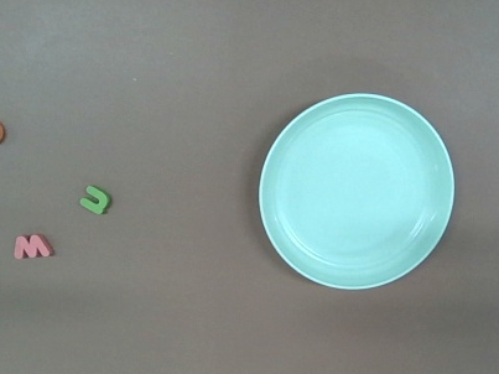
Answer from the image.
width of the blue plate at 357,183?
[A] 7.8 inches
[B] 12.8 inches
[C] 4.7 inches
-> A
